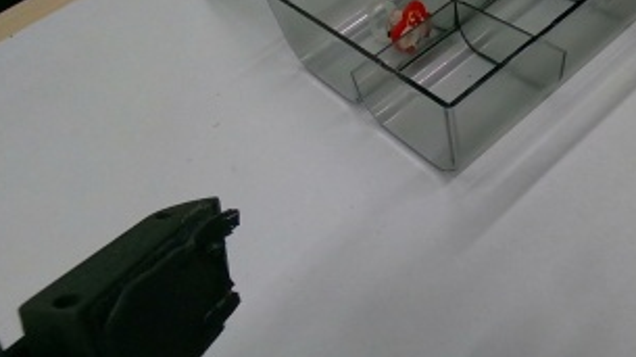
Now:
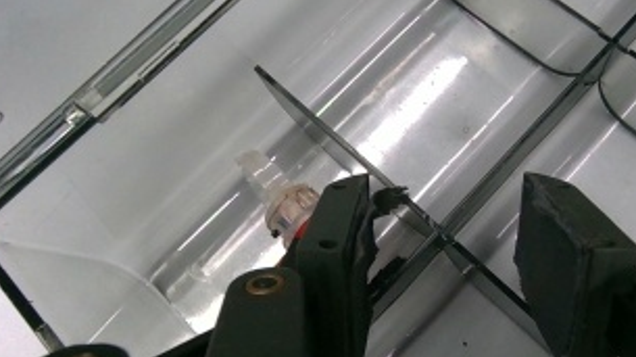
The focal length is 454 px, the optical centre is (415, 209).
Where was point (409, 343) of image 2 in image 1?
[441, 78]
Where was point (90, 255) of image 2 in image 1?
[277, 62]
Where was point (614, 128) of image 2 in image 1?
out of view
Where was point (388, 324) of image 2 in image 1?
[430, 72]
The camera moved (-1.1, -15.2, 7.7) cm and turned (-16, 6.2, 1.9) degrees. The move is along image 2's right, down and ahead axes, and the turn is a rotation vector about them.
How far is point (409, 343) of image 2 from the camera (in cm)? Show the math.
Match in image 1: (441, 78)
Lens distortion: small
With the camera's turn undone = (441, 78) rotated by (16, -6.2, -1.9) degrees = (384, -76)
Disparity in y = -76 - 343 = -419 px
Pixels from centre = -76 - 209 = -285 px
Depth = (focal length * move down - pixels from centre * move ahead) / disparity = (454 * (-15.2) - (-285) * 7.7) / (-419) = (-6900.8 - (-2194.5)) / (-419) = -4706.3 / (-419) = 11.2 cm
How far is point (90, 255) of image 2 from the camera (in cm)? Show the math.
Match in image 1: (277, 62)
Lens distortion: small
With the camera's turn undone = (277, 62) rotated by (16, -6.2, -1.9) degrees = (187, -101)
Disparity in y = -101 - 255 = -356 px
Pixels from centre = -101 - 209 = -310 px
Depth = (focal length * move down - pixels from centre * move ahead) / disparity = (454 * (-15.2) - (-310) * 7.7) / (-356) = (-6900.8 - (-2387)) / (-356) = -4513.8 / (-356) = 12.7 cm
